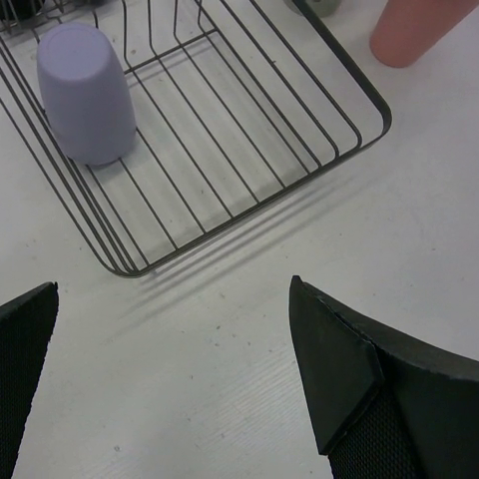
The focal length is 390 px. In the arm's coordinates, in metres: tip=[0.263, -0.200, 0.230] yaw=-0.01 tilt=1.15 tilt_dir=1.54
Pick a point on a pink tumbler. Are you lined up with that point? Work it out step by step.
Pink tumbler: pixel (410, 25)
Where the gripper would land, going straight down: (171, 341)
Gap right in the picture ≈ 0.238 m
Gap up in the picture ≈ 0.307 m
Picture right, in the arm's axes = (cos(yaw), sin(yaw)) = (cos(-0.01), sin(-0.01)) = (1.000, -0.010)
Picture up, in the arm's axes = (-sin(yaw), cos(yaw)) = (0.010, 1.000)
Move = gap right · picture right + gap up · picture up = 0.238 · (1.000, -0.010) + 0.307 · (0.010, 1.000) = (0.241, 0.305) m
Target = tip + move = (0.263, -0.200) + (0.241, 0.305) = (0.504, 0.105) m
Length of the move = √(0.241² + 0.305²) = 0.389 m
Lined up (within 0.02 m)? 0.389 ≥ 0.02, so no
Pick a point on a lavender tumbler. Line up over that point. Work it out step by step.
Lavender tumbler: pixel (86, 100)
Where the gripper would land, going straight down: (171, 341)
Gap right in the picture ≈ -0.066 m
Gap up in the picture ≈ 0.164 m
Picture right, in the arm's axes = (cos(yaw), sin(yaw)) = (cos(-0.01), sin(-0.01)) = (1.000, -0.010)
Picture up, in the arm's axes = (-sin(yaw), cos(yaw)) = (0.010, 1.000)
Move = gap right · picture right + gap up · picture up = -0.066 · (1.000, -0.010) + 0.164 · (0.010, 1.000) = (-0.064, 0.165) m
Target = tip + move = (0.263, -0.200) + (-0.064, 0.165) = (0.199, -0.035) m
Length of the move = √((-0.064)² + 0.165²) = 0.177 m
Lined up to begin with (within 0.02 m)? 0.177 ≥ 0.02, so no
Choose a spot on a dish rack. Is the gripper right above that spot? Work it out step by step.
Dish rack: pixel (252, 102)
Where the gripper would land, going straight down: (171, 341)
Gap right in the picture ≈ 0.084 m
Gap up in the picture ≈ 0.251 m
Picture right, in the arm's axes = (cos(yaw), sin(yaw)) = (cos(-0.01), sin(-0.01)) = (1.000, -0.010)
Picture up, in the arm's axes = (-sin(yaw), cos(yaw)) = (0.010, 1.000)
Move = gap right · picture right + gap up · picture up = 0.084 · (1.000, -0.010) + 0.251 · (0.010, 1.000) = (0.087, 0.250) m
Target = tip + move = (0.263, -0.200) + (0.087, 0.250) = (0.350, 0.050) m
Length of the move = √(0.087² + 0.250²) = 0.265 m
Lined up (within 0.02 m)? 0.265 ≥ 0.02, so no
